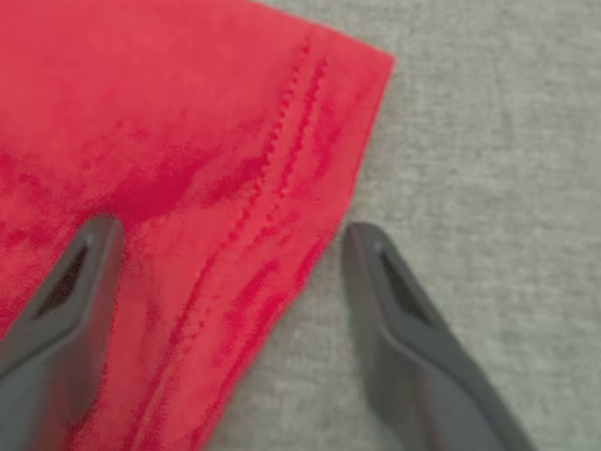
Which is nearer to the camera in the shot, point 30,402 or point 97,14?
point 30,402

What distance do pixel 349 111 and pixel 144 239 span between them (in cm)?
4.4

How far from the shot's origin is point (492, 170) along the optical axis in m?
0.111

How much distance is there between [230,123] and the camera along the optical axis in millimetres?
108

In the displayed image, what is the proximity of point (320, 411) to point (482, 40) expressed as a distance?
3.27 inches

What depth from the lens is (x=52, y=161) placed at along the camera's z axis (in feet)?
0.328

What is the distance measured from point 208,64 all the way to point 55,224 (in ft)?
0.133

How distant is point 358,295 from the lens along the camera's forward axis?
9.3 cm

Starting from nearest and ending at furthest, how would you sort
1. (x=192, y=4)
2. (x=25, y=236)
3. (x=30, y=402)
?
(x=30, y=402) < (x=25, y=236) < (x=192, y=4)

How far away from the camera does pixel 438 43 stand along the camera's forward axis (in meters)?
0.127

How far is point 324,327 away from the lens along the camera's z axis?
9.5 centimetres

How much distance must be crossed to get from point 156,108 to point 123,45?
17mm

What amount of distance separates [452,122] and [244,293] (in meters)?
0.051

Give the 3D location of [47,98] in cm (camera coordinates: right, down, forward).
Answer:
(-4.6, -2.3, 10.5)

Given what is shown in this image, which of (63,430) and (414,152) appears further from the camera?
(414,152)

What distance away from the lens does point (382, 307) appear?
8.7cm

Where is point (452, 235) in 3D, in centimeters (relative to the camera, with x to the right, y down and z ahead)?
(2.4, 0.1, 10.4)

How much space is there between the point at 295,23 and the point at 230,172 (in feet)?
0.114

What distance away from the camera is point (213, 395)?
87 mm

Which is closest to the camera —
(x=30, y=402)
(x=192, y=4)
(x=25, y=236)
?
(x=30, y=402)

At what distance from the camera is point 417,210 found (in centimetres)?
10.6

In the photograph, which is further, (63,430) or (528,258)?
(528,258)

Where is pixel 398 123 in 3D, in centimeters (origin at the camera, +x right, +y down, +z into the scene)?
(1.8, -1.9, 11.6)
